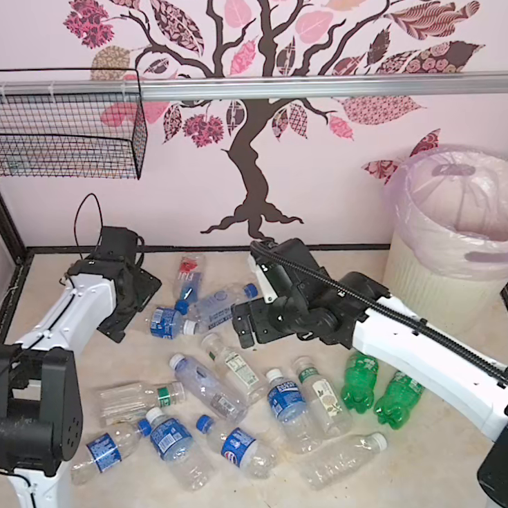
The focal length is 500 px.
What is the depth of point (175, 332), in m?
1.039
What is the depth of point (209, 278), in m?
1.182
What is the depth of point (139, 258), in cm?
85.4
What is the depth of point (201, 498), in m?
0.857
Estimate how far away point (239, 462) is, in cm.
84.9
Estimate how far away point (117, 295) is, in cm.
71.2
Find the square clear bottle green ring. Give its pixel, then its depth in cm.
(124, 402), 95.3 cm
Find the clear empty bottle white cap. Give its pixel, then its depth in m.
(318, 468), 0.881 m
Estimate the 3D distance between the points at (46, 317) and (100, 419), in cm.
35.4
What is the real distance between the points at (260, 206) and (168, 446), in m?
0.606
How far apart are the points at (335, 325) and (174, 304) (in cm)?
56.9
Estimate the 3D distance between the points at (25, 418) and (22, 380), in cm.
4.9
